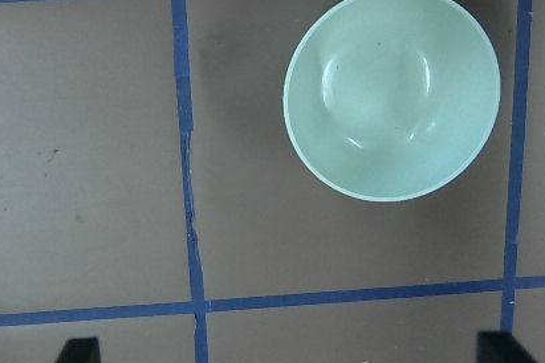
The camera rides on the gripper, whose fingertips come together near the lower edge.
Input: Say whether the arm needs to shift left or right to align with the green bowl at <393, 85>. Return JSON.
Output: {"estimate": "right"}
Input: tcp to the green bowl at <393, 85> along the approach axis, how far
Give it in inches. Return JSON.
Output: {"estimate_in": 11.0}
